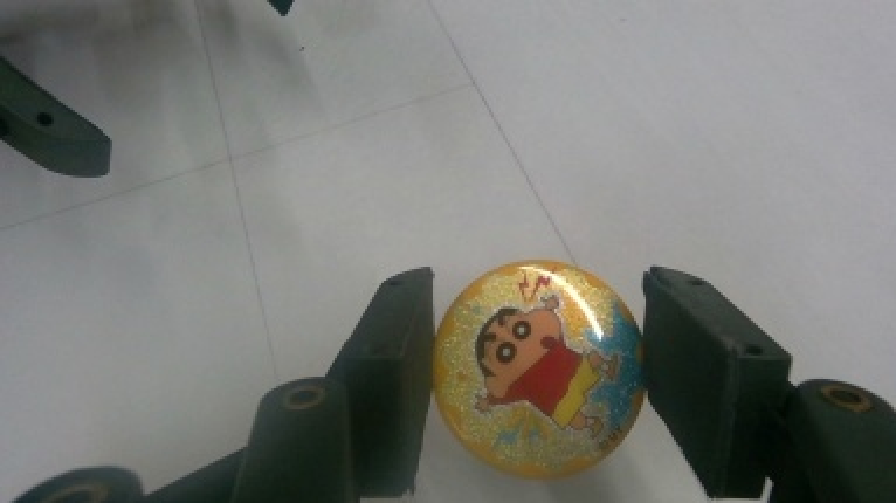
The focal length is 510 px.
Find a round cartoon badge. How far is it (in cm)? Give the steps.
Location: (539, 387)
Edges: (539, 263), (539, 476)
Size in the image = 476 − 263 = 213 px
Actual size ≈ 3.6 cm
Depth = focal length × actual size ÷ size in the image = 510 × 3.6 ÷ 213 = 8.6 cm
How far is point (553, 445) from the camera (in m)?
0.08
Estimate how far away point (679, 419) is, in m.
0.08
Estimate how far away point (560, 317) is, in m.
0.09
